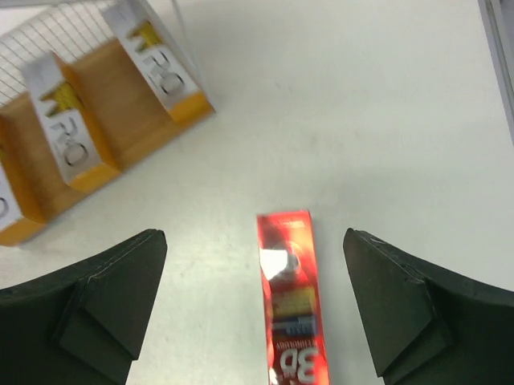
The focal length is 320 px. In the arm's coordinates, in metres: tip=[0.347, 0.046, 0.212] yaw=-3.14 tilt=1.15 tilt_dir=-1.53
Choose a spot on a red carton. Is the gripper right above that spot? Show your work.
Red carton: pixel (297, 356)
Going straight down, the gripper lands at: (265, 258)
Error right in the image ≈ 0.029 m
Error up in the image ≈ -0.089 m
Image right, in the arm's axes = (cos(yaw), sin(yaw)) = (cos(-3.14), sin(-3.14)) = (-1.000, -0.002)
Image up, in the arm's axes = (-sin(yaw), cos(yaw)) = (0.002, -1.000)
Move = error right · image right + error up · image up = 0.029 · (-1.000, -0.002) + (-0.089) · (0.002, -1.000) = (-0.029, 0.089) m
New position = tip + move = (0.347, 0.046) + (-0.029, 0.089) = (0.318, 0.135) m
Length of the move = √((-0.029)² + 0.089²) = 0.094 m
Lined up (within 0.02 m)? 0.094 ≥ 0.02, so no
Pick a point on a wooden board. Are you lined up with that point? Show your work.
Wooden board: pixel (136, 124)
Going straight down, the gripper lands at: (265, 258)
Error right in the image ≈ -0.164 m
Error up in the image ≈ 0.167 m
Image right, in the arm's axes = (cos(yaw), sin(yaw)) = (cos(-3.14), sin(-3.14)) = (-1.000, -0.002)
Image up, in the arm's axes = (-sin(yaw), cos(yaw)) = (0.002, -1.000)
Move = error right · image right + error up · image up = -0.164 · (-1.000, -0.002) + 0.167 · (0.002, -1.000) = (0.164, -0.167) m
New position = tip + move = (0.347, 0.046) + (0.164, -0.167) = (0.511, -0.121) m
Length of the move = √(0.164² + (-0.167)²) = 0.234 m
Lined up (within 0.02 m)? 0.234 ≥ 0.02, so no
